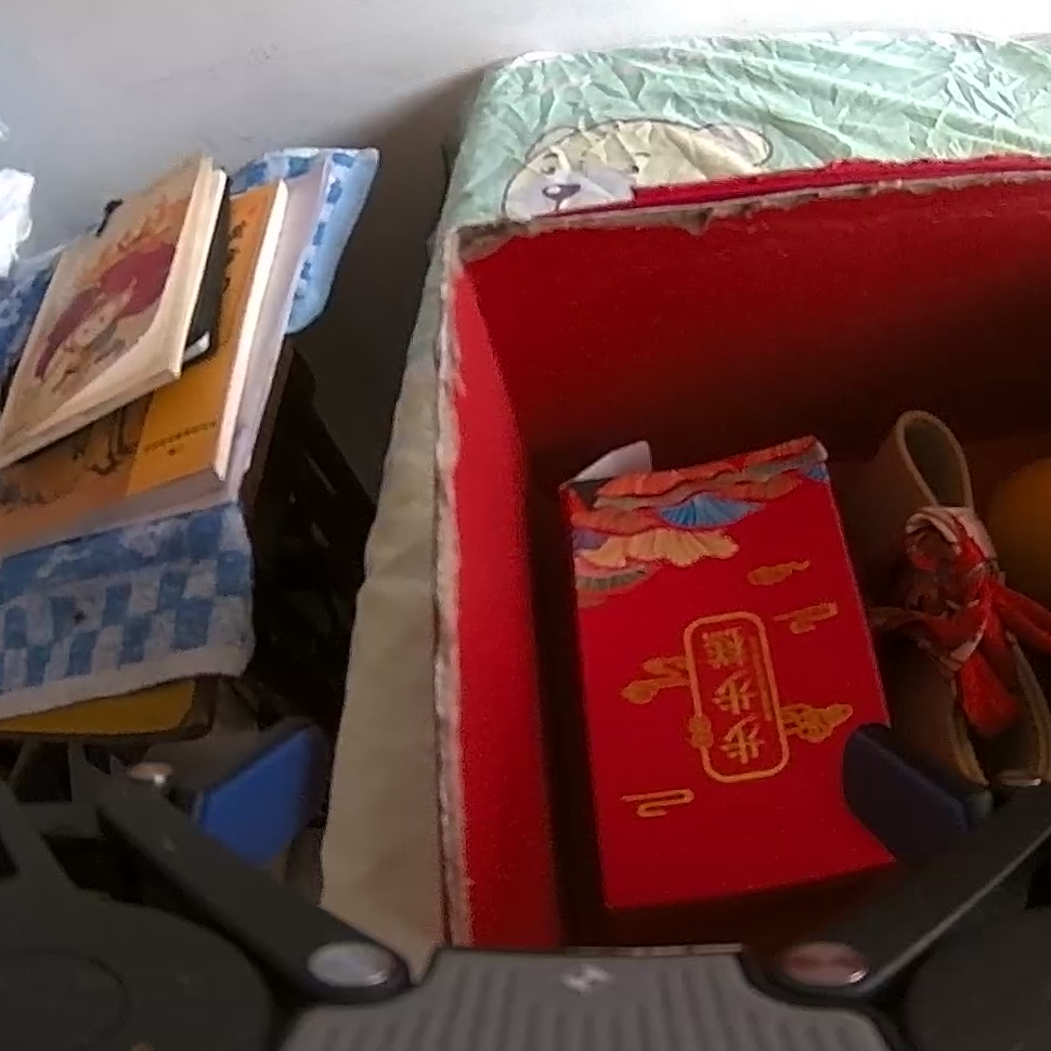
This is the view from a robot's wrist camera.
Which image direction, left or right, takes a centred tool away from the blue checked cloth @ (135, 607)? right
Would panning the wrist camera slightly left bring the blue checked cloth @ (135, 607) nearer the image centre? yes
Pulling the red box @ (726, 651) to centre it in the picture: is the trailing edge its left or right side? right
